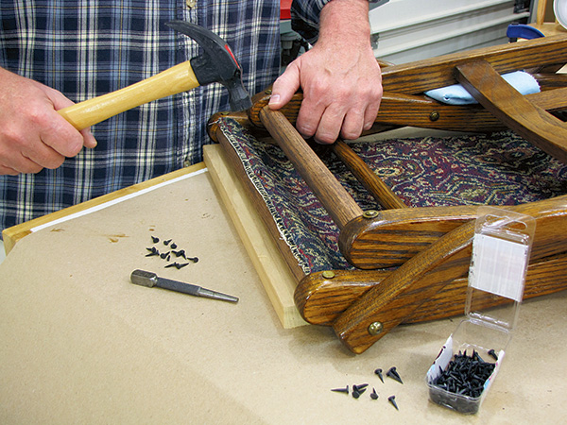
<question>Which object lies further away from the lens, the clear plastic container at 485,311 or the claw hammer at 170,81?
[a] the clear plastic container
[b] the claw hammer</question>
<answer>[b] the claw hammer</answer>
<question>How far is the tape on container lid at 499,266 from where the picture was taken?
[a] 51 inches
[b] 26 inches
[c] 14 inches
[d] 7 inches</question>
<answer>[b] 26 inches</answer>
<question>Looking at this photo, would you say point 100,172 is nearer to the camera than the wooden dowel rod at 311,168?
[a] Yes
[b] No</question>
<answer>[b] No</answer>
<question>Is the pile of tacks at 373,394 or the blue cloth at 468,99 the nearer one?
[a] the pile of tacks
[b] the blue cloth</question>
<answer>[a] the pile of tacks</answer>
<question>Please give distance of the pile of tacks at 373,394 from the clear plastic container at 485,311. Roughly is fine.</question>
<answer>5 inches.</answer>
